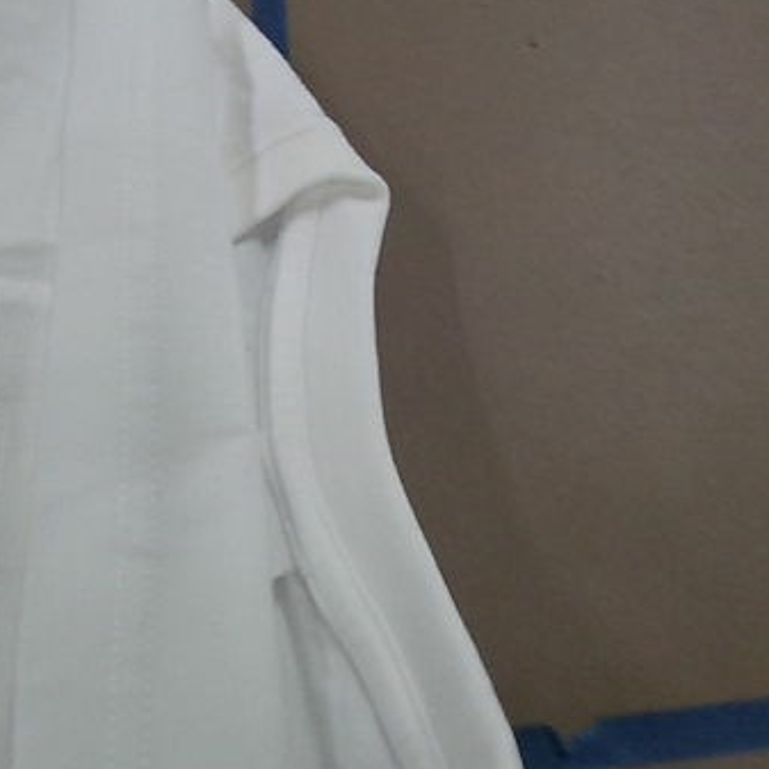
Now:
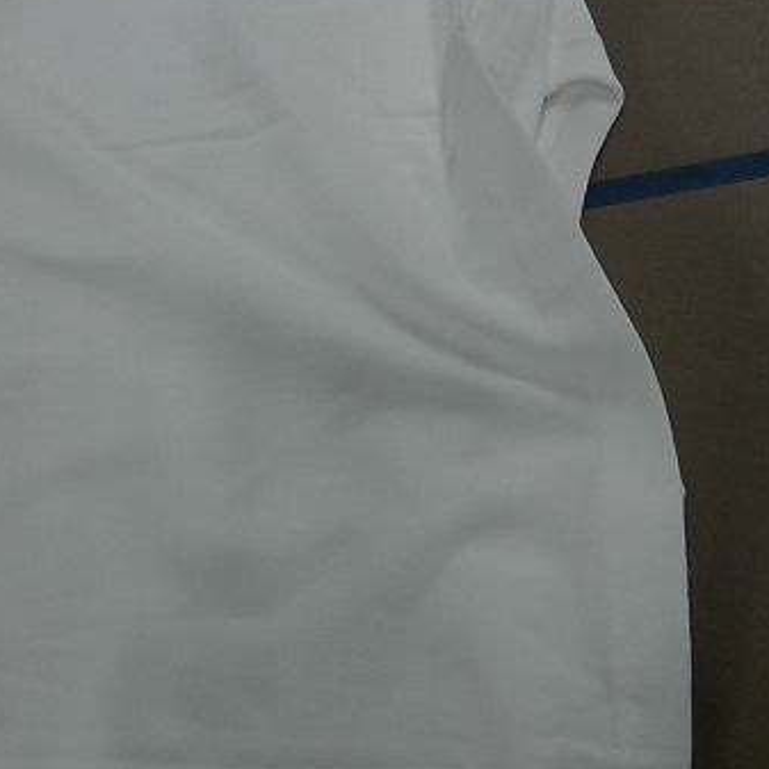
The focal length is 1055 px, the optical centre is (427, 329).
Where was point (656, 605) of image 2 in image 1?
out of view
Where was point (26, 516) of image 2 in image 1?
out of view
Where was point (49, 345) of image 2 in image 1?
out of view
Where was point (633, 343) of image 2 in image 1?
out of view
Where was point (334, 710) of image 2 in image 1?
out of view
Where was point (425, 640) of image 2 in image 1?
out of view
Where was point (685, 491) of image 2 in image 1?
out of view
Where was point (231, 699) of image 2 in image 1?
out of view
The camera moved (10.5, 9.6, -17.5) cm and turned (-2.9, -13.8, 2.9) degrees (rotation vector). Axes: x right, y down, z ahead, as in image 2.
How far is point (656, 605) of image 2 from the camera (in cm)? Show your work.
Match in image 1: out of view, so can't triangulate
Estimated depth ≈ 29.2 cm
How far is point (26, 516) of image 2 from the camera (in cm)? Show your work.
Match in image 1: out of view, so can't triangulate
Estimated depth ≈ 35.7 cm
